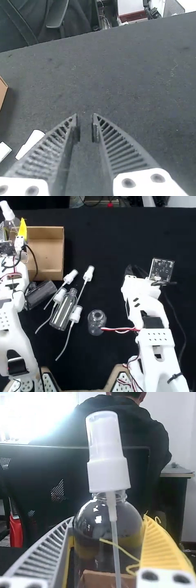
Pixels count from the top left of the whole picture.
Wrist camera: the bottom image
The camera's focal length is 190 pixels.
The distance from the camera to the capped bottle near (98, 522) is 10.5cm.
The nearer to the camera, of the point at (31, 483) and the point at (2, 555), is the point at (2, 555).
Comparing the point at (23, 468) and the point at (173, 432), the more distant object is the point at (173, 432).
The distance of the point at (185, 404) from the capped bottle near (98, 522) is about 142.9cm.
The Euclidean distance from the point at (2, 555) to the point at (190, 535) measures 143.0cm.
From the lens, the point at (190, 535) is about 142.3cm away.
